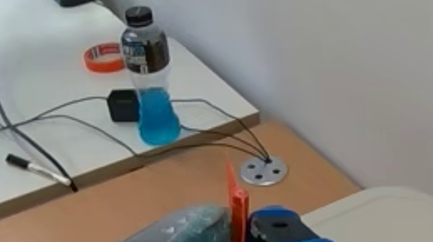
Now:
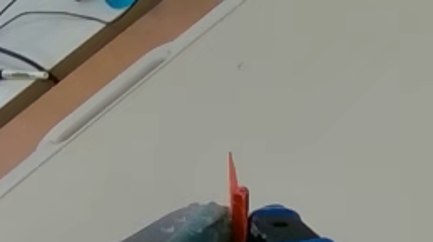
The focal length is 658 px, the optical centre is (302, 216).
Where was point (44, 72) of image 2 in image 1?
[67, 179]
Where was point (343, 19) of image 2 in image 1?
out of view
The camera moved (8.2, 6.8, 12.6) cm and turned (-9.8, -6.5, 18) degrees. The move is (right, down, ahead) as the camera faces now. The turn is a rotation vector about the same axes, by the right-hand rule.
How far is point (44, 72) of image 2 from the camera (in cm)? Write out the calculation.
Match in image 1: (67, 179)
Lens distortion: small
Corrected for the turn = (67, 179) rotated by (9.8, 6.5, -18) degrees = (127, 131)
Shift in x = 127 − 44 = 83 px
Pixels from centre = 127 − 302 = -175 px
Depth = (focal length × move right − pixels from centre × move ahead) / shift = (658 × 8.2 − (-175) × 12.6) / 83 = (5395.6 − (-2205)) / 83 = 7600.6 / 83 = 91.6 cm
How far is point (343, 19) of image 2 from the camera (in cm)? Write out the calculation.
Match in image 1: out of view, so can't triangulate
Depth by eye ≈ 42.7 cm
